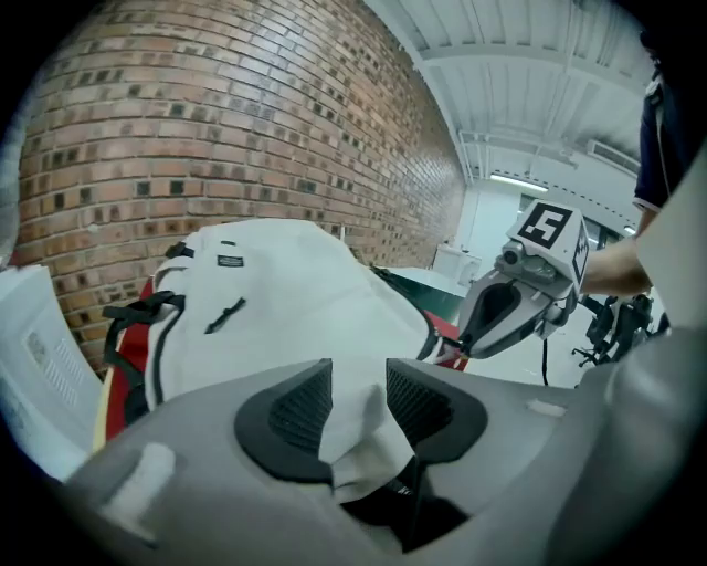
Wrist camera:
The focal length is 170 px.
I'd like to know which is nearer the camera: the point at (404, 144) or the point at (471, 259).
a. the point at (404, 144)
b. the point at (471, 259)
a
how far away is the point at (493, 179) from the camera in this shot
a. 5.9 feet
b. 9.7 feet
b
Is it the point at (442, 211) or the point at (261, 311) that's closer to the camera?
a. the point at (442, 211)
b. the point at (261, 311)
b
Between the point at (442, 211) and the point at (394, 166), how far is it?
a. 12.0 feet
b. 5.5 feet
b
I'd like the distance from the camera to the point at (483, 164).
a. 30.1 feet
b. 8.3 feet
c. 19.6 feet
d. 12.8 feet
b
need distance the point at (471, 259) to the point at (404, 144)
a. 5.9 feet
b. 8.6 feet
b
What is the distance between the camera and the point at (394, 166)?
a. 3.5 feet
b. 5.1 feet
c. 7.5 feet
a
